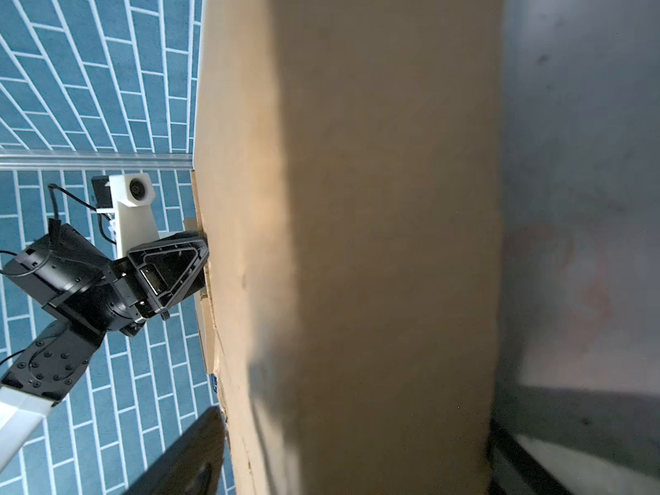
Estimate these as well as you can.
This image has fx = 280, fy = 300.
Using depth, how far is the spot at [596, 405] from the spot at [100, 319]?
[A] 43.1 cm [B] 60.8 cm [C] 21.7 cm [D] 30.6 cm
[A]
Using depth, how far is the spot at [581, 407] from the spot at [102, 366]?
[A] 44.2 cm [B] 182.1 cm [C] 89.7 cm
[C]
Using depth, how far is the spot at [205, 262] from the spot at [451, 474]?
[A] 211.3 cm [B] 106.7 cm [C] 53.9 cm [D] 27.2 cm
[D]
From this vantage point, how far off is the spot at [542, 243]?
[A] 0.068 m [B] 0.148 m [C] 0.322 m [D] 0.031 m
[A]
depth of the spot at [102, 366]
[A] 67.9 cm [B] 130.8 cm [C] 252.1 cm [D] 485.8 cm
[A]
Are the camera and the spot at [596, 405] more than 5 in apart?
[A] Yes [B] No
[B]
